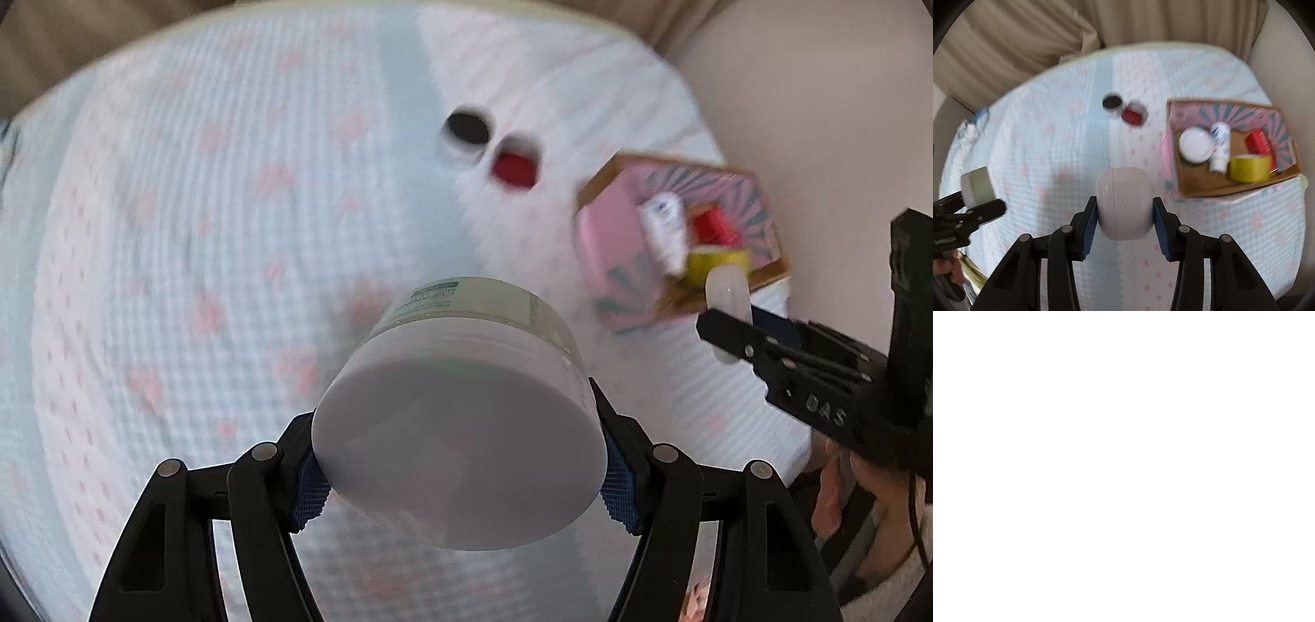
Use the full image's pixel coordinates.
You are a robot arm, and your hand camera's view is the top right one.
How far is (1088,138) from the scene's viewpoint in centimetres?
36.1

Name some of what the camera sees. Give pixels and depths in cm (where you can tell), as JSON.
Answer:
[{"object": "pink box", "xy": [1174, 174]}, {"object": "white case", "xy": [1125, 203], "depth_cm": 9.8}]

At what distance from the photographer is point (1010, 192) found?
1.227 feet

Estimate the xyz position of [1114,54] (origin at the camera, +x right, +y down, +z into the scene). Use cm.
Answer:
(-3.7, -41.8, 45.3)

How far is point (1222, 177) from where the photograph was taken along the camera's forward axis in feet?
0.81

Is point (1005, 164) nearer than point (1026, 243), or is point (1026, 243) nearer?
point (1026, 243)

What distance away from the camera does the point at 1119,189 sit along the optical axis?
0.333 ft

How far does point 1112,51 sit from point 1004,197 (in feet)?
2.27

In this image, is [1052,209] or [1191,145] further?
[1052,209]

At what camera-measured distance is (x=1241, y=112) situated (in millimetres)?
211

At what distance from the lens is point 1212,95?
31.9 centimetres

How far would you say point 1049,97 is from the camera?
45.3cm

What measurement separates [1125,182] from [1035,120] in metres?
0.48

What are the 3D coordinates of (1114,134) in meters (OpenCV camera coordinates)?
(-0.023, -0.067, 0.349)

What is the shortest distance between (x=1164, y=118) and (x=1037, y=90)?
1.755 feet

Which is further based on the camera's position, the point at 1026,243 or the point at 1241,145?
the point at 1241,145

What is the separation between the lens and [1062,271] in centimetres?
4.3

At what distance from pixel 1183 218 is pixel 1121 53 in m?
0.57
